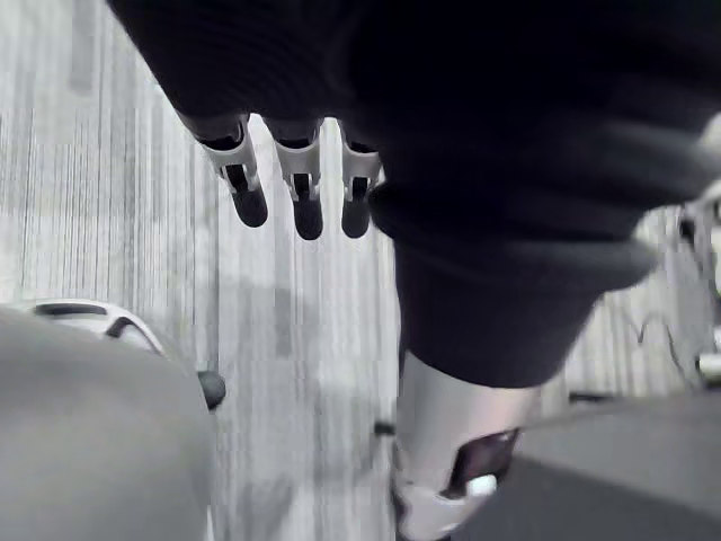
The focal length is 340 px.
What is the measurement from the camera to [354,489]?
0.67 meters

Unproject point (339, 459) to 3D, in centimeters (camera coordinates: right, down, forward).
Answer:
(-5.5, 34.9, 65.9)

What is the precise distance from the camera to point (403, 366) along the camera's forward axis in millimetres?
88

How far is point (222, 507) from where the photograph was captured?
0.56 metres

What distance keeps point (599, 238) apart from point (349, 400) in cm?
67.7

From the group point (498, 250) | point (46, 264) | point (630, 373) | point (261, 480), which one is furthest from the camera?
point (630, 373)

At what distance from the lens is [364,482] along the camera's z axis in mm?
679

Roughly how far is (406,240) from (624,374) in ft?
4.45

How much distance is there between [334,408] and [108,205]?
20.31 inches

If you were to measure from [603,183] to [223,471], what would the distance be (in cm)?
67.6

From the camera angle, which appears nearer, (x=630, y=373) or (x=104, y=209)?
(x=104, y=209)

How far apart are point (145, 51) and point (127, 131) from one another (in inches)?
24.68

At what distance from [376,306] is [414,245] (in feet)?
2.17

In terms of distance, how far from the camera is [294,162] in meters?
0.14

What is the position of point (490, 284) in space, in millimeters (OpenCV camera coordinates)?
(22, 1, 60)

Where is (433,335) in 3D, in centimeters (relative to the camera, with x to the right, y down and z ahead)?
(1.4, 1.2, 7.4)

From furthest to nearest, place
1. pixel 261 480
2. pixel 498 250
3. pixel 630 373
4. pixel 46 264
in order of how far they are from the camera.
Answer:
pixel 630 373, pixel 261 480, pixel 46 264, pixel 498 250

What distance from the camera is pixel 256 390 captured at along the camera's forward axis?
600 mm

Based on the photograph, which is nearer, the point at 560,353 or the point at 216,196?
the point at 560,353

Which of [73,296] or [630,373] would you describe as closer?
[73,296]

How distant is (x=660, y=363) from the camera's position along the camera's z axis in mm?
1197

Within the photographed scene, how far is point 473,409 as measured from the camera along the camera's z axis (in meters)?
0.08

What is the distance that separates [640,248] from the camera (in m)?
0.06
